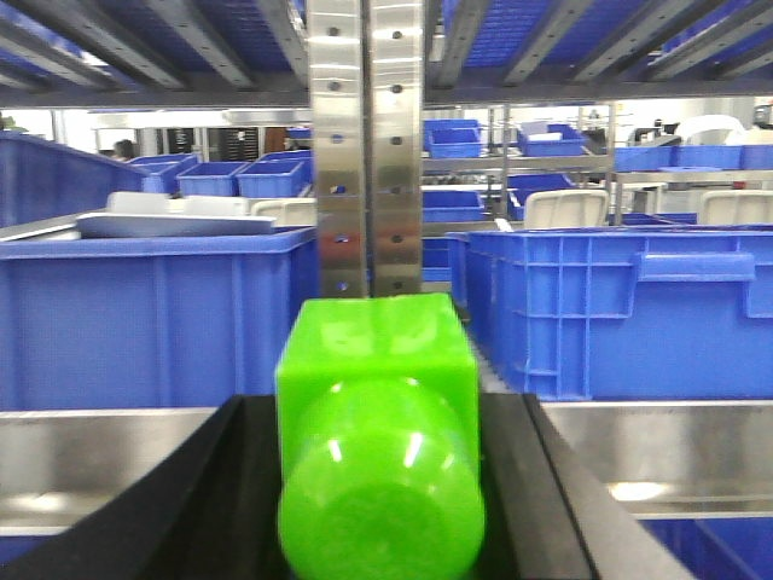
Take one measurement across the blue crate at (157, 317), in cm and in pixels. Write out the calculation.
Actual size ≈ 14.4 cm
Edge pixels: (154, 239), (161, 406)
Size in the image = √((161 − 154)² + (406 − 239)²) = 167 px
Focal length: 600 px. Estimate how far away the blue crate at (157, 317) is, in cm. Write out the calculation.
Depth = focal length × actual size ÷ size in the image = 600 × 14.4 ÷ 167 = 51.7 cm
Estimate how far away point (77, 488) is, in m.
0.502
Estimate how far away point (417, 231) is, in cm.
62.2
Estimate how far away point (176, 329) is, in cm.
51.5
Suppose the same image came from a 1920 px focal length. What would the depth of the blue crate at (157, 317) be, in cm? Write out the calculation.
Depth = focal length × actual size ÷ size in the image = 1920 × 14.4 ÷ 167 = 165.6 cm
